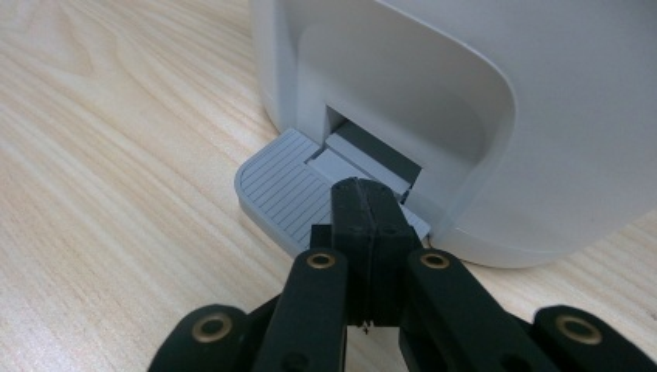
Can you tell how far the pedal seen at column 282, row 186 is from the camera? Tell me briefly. Roughly 0.122 m from the viewpoint.
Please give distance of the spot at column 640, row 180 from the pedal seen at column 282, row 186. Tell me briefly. That's roughly 0.097 m.
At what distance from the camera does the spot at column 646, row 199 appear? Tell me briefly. 0.078 m or so.
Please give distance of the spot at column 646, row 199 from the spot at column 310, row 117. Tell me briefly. Straight line: 0.098 m.
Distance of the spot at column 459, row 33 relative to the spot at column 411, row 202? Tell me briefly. 0.049 m
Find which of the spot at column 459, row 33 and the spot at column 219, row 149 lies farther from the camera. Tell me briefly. The spot at column 219, row 149 is further.
